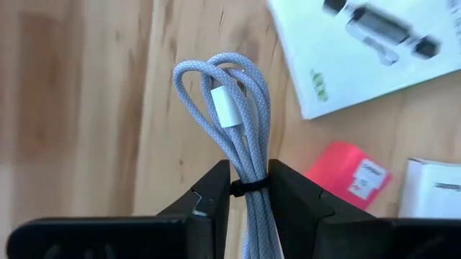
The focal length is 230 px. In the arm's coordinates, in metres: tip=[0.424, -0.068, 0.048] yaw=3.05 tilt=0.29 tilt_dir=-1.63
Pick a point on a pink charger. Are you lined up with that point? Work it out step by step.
Pink charger: pixel (344, 172)
Going straight down, the gripper lands at: (253, 172)
Error right in the picture ≈ 0.054 m
Error up in the picture ≈ -0.005 m
Picture right, in the arm's axes = (cos(yaw), sin(yaw)) = (cos(3.05), sin(3.05)) = (-0.996, 0.091)
Picture up, in the arm's axes = (-sin(yaw), cos(yaw)) = (-0.091, -0.996)
Move = error right × picture right + error up × picture up = 0.054 × (-0.996, 0.091) + (-0.005) × (-0.091, -0.996) = (-0.053, 0.010) m
Target = tip + move = (0.424, -0.068) + (-0.053, 0.010) = (0.371, -0.058) m
Length of the move = √((-0.053)² + 0.010²) = 0.054 m
Lined up (within 0.02 m)? 0.054 ≥ 0.02, so no
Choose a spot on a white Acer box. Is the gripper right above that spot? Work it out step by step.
White Acer box: pixel (370, 47)
Going straight down, the gripper lands at: (253, 172)
Error right in the picture ≈ 0.074 m
Error up in the picture ≈ 0.069 m
Picture right, in the arm's axes = (cos(yaw), sin(yaw)) = (cos(3.05), sin(3.05)) = (-0.996, 0.091)
Picture up, in the arm's axes = (-sin(yaw), cos(yaw)) = (-0.091, -0.996)
Move = error right × picture right + error up × picture up = 0.074 × (-0.996, 0.091) + 0.069 × (-0.091, -0.996) = (-0.080, -0.062) m
Target = tip + move = (0.424, -0.068) + (-0.080, -0.062) = (0.344, -0.130) m
Length of the move = √((-0.080)² + (-0.062)²) = 0.101 m
Lined up (within 0.02 m)? 0.101 ≥ 0.02, so no
